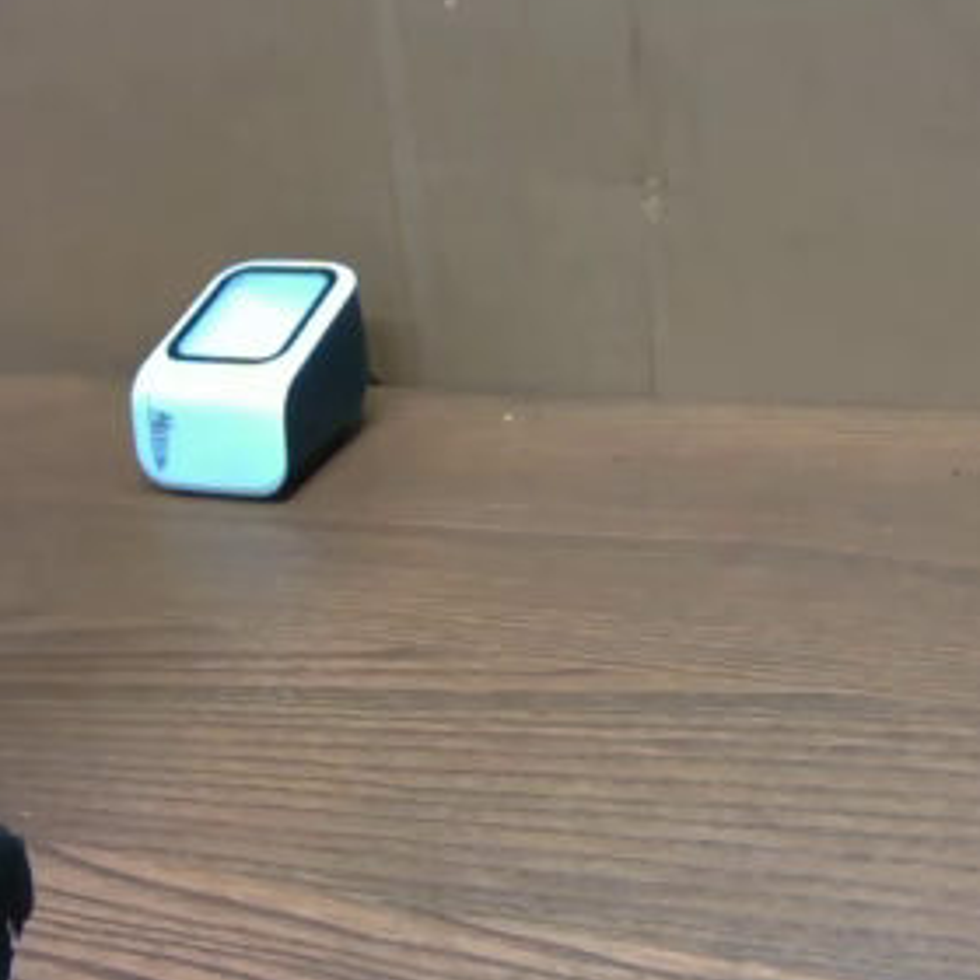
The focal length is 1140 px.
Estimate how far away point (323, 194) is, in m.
0.662
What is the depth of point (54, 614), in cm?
48.9
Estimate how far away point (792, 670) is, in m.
0.418
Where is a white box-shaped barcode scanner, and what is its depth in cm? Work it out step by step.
Position in the image: (250, 386)
Edge pixels: (134, 378), (369, 378)
Size in the image = 369 - 134 = 235 px
Physical size ≈ 12.1 cm
Depth = focal length * physical size / size in the image = 1140 * 12.1 / 235 = 58.7 cm
